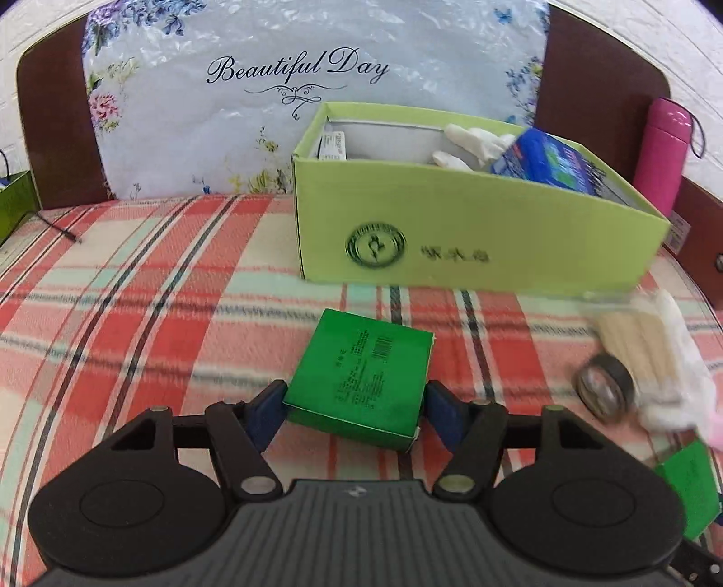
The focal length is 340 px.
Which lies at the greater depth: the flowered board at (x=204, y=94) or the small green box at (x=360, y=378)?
Looking at the flowered board at (x=204, y=94) and the small green box at (x=360, y=378), the one further back is the flowered board.

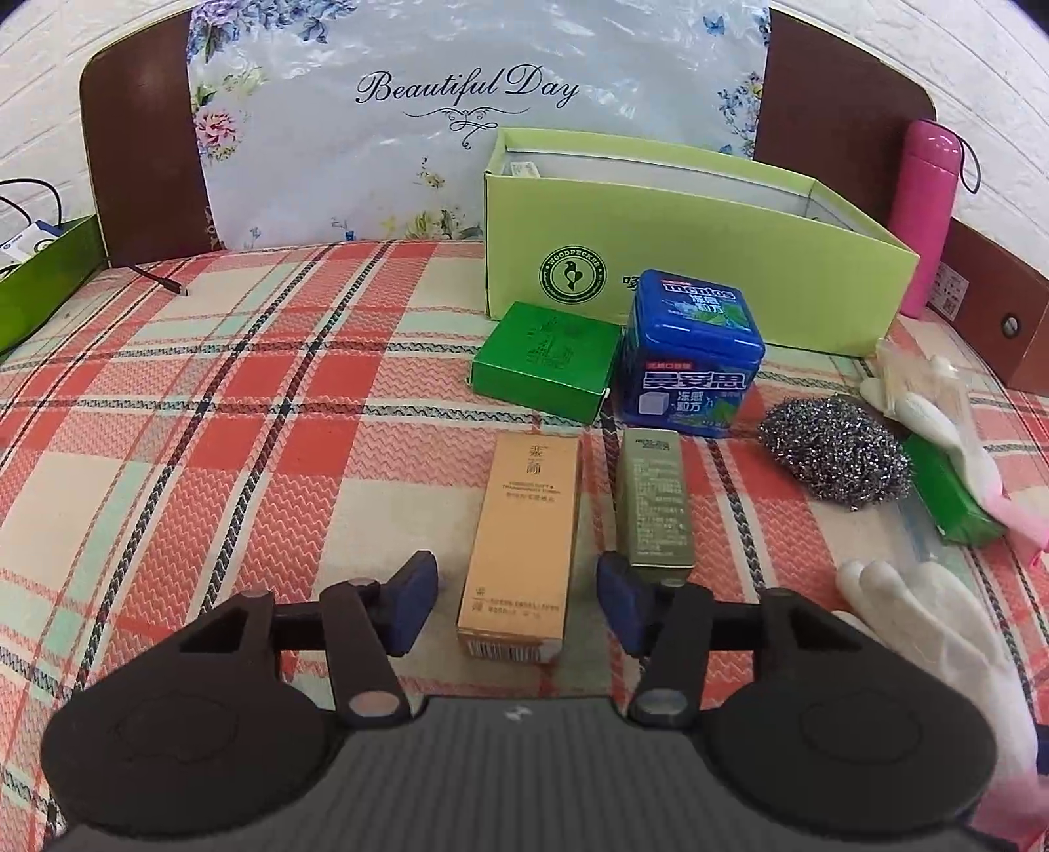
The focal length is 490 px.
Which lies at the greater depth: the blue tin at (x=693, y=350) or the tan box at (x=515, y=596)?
Looking at the blue tin at (x=693, y=350) and the tan box at (x=515, y=596), the one further back is the blue tin.

